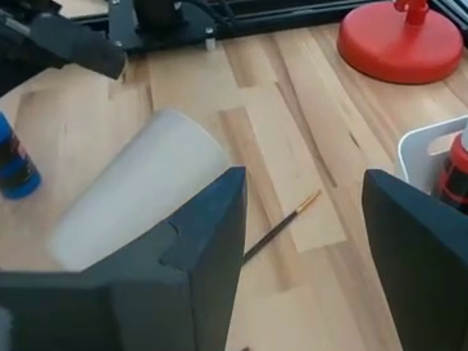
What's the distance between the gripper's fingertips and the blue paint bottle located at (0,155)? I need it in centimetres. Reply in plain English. Close to 30.3 cm.
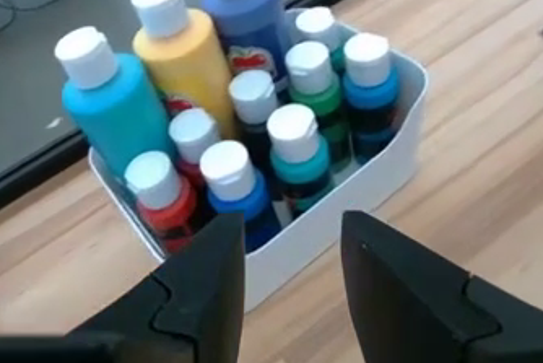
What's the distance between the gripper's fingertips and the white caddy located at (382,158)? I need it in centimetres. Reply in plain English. Close to 22.5 cm.
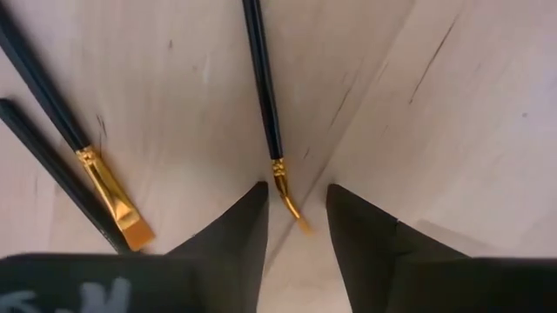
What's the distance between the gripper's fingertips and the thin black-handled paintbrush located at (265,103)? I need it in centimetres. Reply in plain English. Close to 4.4 cm.
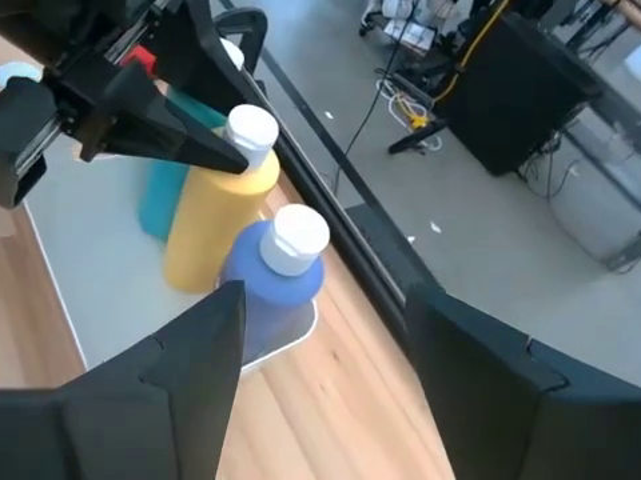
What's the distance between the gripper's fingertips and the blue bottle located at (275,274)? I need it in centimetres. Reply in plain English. Close to 10.0 cm.
